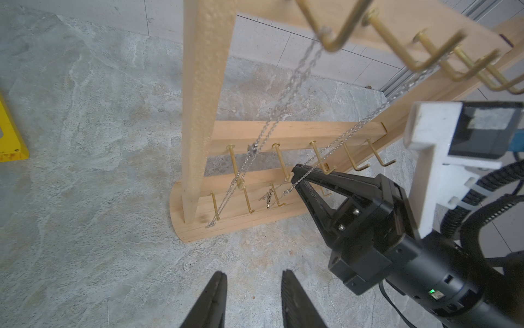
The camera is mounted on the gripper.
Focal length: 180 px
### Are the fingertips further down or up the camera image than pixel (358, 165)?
The fingertips are further down in the camera image.

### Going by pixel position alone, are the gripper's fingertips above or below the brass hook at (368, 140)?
The gripper's fingertips appear below the brass hook at (368, 140) in the picture.

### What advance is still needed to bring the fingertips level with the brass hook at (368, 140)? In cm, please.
Approx. 12.4 centimeters.

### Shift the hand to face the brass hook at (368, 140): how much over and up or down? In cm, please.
Move 12.1 centimeters right and 2.8 centimeters up to align with the brass hook at (368, 140).

